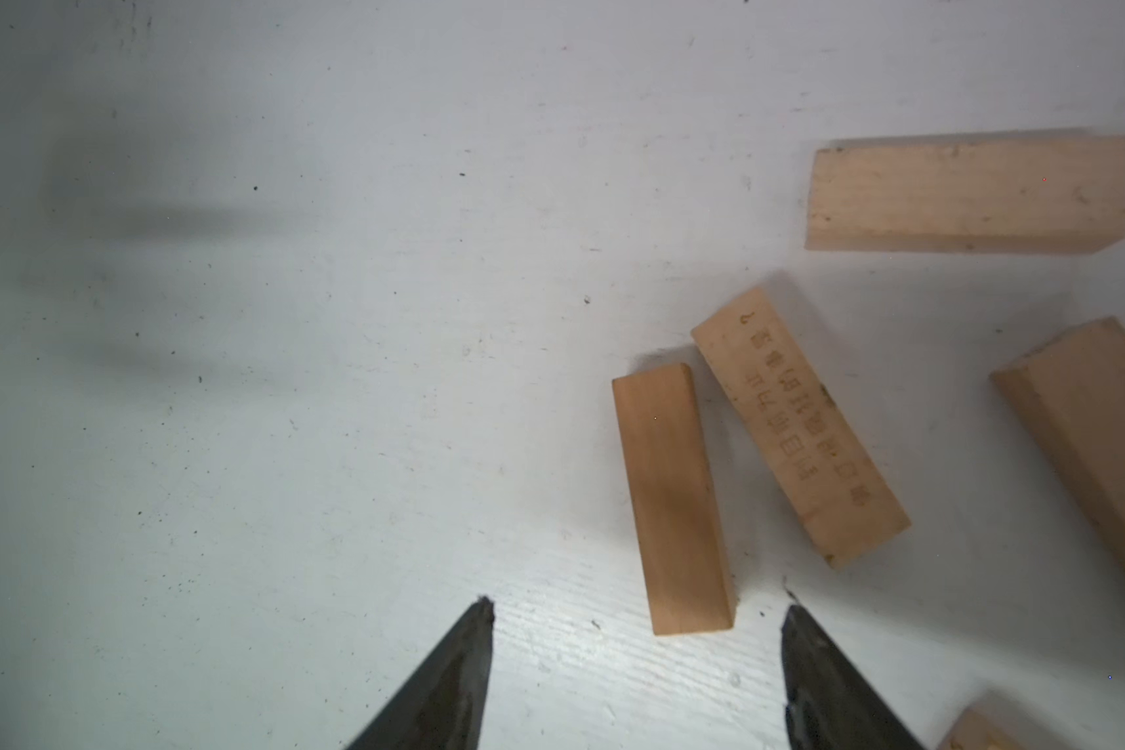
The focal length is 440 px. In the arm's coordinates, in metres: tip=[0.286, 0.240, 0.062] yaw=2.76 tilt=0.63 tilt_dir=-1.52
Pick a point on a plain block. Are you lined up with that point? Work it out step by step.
Plain block: pixel (671, 499)
Going straight down, the gripper lands at: (668, 574)
Gap right in the image ≈ 0.001 m
Gap up in the image ≈ 0.021 m
Image right, in the arm's axes = (cos(yaw), sin(yaw)) = (cos(2.76), sin(2.76)) = (-0.928, 0.372)
Image up, in the arm's axes = (-sin(yaw), cos(yaw)) = (-0.372, -0.928)
Move = gap right · image right + gap up · image up = 0.001 · (-0.928, 0.372) + 0.021 · (-0.372, -0.928) = (-0.009, -0.019) m
Goal = tip + move = (0.286, 0.240) + (-0.009, -0.019) = (0.277, 0.221) m
Distance to move = √((-0.009)² + (-0.019)²) = 0.021 m
Lined up (within 0.02 m)? 0.021 ≥ 0.02, so no
